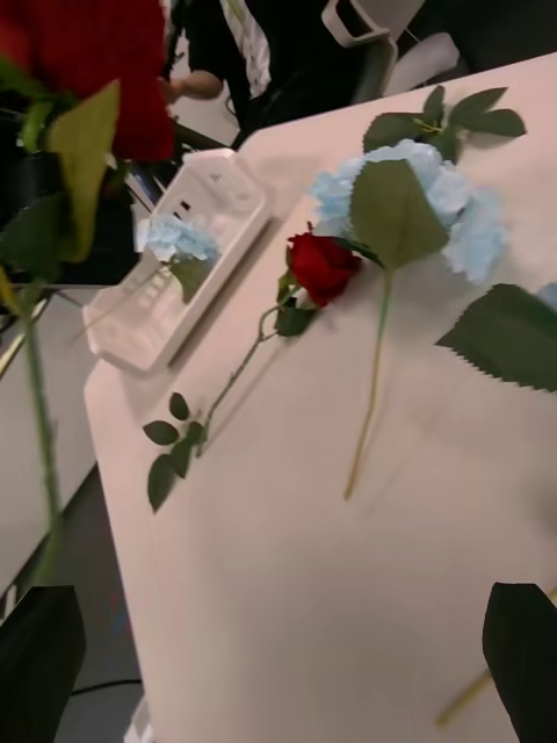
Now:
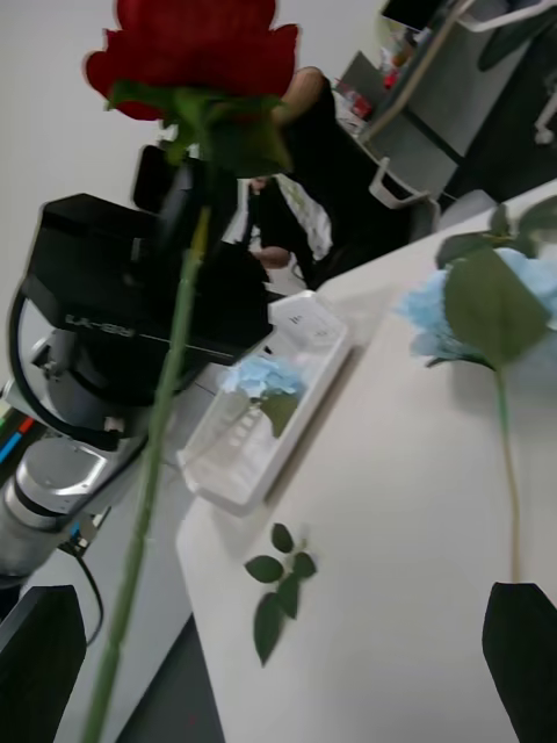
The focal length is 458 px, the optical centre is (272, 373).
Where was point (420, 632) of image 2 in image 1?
[283, 502]
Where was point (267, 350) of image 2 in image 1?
[184, 204]
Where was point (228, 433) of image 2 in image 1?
[137, 293]
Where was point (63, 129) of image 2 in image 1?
out of view
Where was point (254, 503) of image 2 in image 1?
[158, 368]
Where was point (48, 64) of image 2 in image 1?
out of view
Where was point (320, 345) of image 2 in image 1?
[240, 209]
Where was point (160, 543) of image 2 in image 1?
[75, 385]
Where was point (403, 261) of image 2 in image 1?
[335, 127]
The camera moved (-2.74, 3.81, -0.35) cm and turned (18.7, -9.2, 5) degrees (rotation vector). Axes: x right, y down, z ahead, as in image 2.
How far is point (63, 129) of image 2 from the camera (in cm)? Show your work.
Same point in image 1: out of view, so can't triangulate
Estimated depth ≈ 214.9 cm
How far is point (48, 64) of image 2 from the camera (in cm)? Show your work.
Same point in image 1: out of view, so can't triangulate
Estimated depth ≈ 210.3 cm
